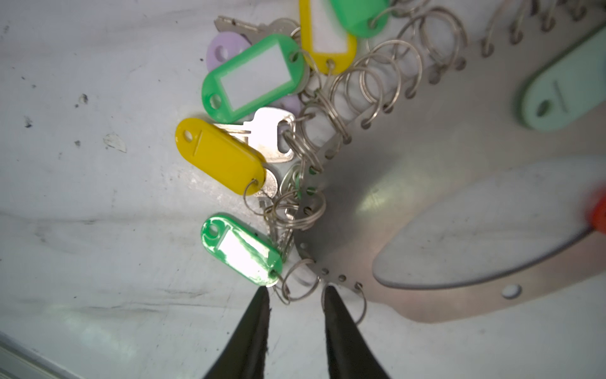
Sanity check: how long is the green tag at [232, 243] really (centimeters)?
Answer:
roughly 5 cm
How far away does the green tag at [232, 243] sit from the point where this was shot (centimeters)?
Answer:
roughly 12 cm
Is the breadth of the green tag at [232, 243] smaller than 4.1 cm?
Answer:
yes
